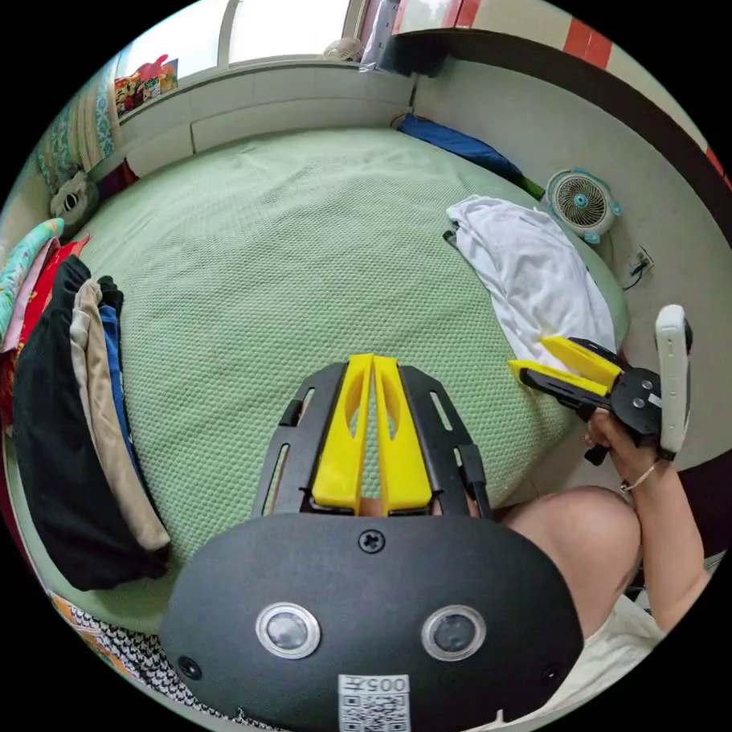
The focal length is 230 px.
- 3D distance between point <386, 333> and point <219, 266> (millimeters): 292
- point <288, 496> z distance from camera (millimeters): 60
- real distance point <525, 369> to point <533, 328> (millimeters): 104
- Euclidean point <186, 447>–point <515, 345> (millimeters): 446
- point <525, 369> range from camera (millimeters): 228
- distance camera to point <386, 333> (millimeters): 284
- depth reading for point <533, 328> (millimeters): 281
- closer to camera (point <515, 345> vs point <186, 447>): point <186, 447>
